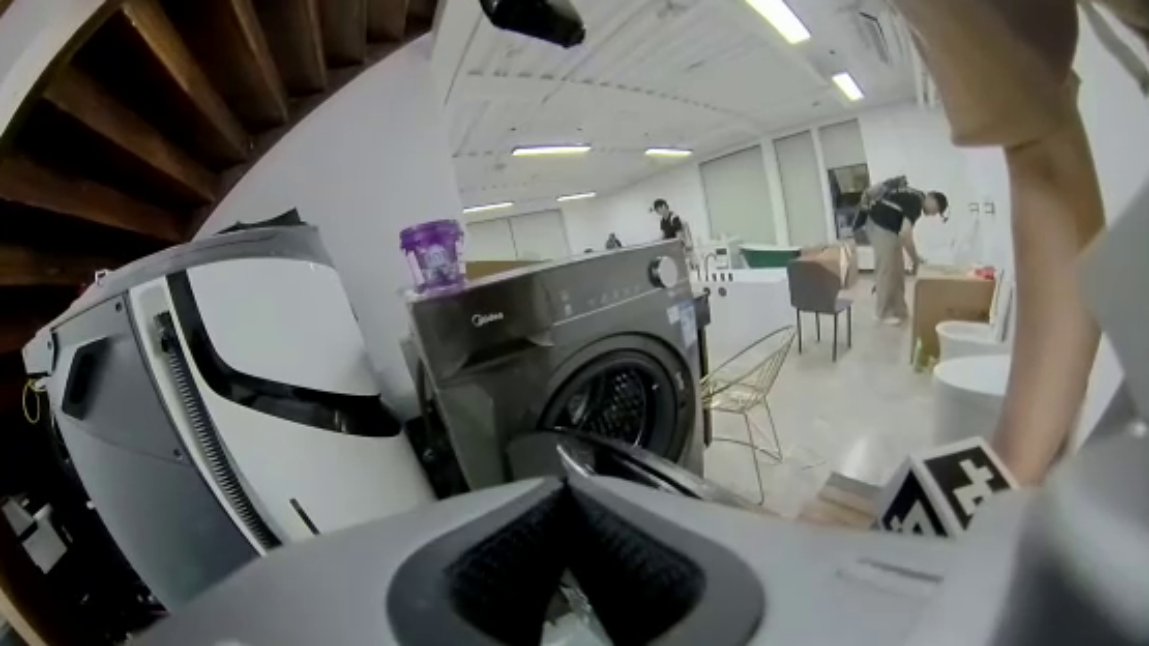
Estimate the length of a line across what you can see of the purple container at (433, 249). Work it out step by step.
Real span ≈ 13.2 cm
Opposite edges: (409, 260), (460, 250)
Span in the image = √((460 - 409)² + (260 - 250)²) = 52 px
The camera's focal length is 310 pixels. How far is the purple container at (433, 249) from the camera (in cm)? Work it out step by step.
Distance = focal length × real span / span in the image = 310 × 13.2 / 52 = 78.7 cm
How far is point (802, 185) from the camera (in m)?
4.053
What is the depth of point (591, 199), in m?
5.736
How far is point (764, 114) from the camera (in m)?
3.489
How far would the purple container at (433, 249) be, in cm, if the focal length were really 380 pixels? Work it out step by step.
Distance = focal length × real span / span in the image = 380 × 13.2 / 52 = 96.5 cm
